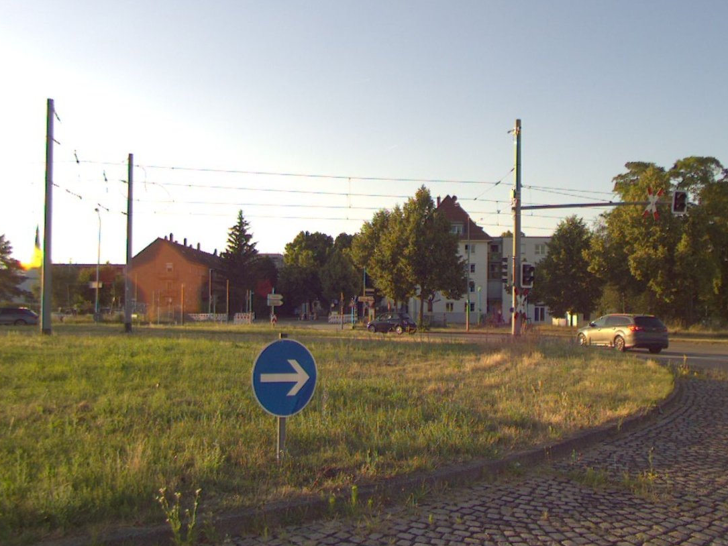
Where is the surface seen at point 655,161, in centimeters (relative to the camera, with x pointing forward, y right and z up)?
(5516, 2409, 883)

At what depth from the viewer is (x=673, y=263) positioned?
43.5 m

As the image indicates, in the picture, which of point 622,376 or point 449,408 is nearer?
point 449,408

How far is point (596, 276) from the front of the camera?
59008 mm

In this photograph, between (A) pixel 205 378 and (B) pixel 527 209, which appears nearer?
(A) pixel 205 378

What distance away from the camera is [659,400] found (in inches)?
367

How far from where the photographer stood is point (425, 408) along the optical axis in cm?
741

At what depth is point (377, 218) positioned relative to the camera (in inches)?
2725

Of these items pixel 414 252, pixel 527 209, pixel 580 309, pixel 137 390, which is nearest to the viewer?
pixel 137 390

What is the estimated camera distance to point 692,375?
1355cm

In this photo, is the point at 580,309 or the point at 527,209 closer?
the point at 527,209

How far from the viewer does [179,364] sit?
1075cm

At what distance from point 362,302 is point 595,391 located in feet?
205

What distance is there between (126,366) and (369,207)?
6125 cm

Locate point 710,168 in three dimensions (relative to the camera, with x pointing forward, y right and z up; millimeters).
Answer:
(54027, 28018, 8151)

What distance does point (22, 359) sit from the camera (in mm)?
10699

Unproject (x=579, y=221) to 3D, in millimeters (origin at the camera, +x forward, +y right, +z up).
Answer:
(60981, 19781, 4541)

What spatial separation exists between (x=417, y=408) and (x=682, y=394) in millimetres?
5496

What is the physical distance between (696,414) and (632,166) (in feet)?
160

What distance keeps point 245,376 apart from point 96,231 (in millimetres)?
61311

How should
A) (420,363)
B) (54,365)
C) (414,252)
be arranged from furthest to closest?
1. (414,252)
2. (420,363)
3. (54,365)

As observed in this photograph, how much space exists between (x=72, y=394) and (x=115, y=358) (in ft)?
10.8

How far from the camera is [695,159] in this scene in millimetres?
51362
